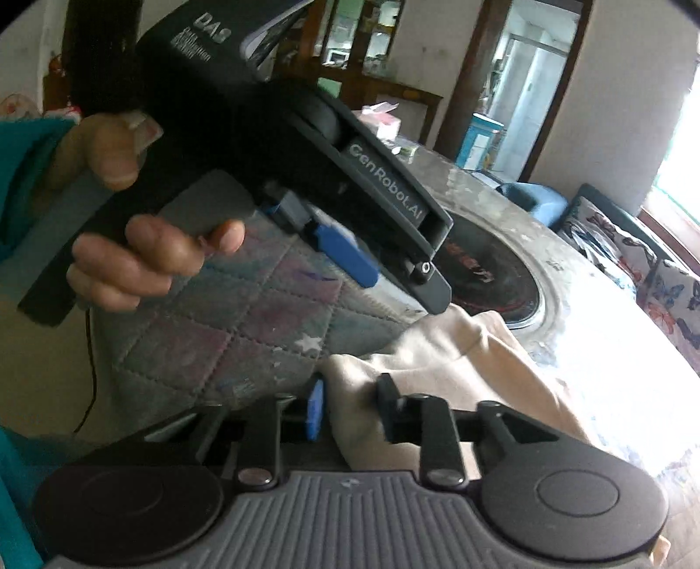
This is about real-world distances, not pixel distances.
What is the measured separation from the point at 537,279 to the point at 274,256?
318mm

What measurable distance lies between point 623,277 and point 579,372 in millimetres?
1592

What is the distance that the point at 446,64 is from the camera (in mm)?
2023

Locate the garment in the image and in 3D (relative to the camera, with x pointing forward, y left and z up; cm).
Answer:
[460,350], at (20.0, -7.0, -3.0)

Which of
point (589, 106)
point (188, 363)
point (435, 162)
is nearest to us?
point (188, 363)

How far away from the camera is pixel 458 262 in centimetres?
34.3

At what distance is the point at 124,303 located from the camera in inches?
4.77

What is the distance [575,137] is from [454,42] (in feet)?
4.052

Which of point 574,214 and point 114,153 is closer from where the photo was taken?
point 114,153

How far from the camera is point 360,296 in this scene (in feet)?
0.840

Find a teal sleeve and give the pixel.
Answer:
[26, 175]

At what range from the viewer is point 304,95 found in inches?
3.28

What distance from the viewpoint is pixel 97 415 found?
12.9cm

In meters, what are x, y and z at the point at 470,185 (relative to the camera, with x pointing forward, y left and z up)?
(0.586, -0.237, 0.234)

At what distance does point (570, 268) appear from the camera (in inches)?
17.09

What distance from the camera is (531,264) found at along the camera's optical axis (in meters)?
0.397

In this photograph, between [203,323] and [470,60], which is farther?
[470,60]

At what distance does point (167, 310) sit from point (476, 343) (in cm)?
20.6

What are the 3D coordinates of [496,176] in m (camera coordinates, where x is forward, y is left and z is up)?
(3.726, -1.901, 1.670)
